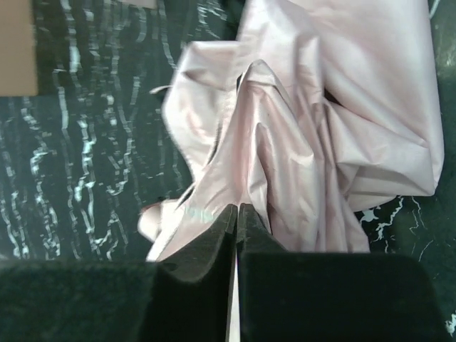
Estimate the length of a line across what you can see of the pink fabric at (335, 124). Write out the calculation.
True size ≈ 15.0 cm
Edge pixels: (169, 130), (439, 121)
Apparent size = √((439 − 169)² + (130 − 121)²) = 270 px
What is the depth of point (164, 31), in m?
0.256
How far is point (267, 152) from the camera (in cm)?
13.3
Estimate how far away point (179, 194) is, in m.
0.291
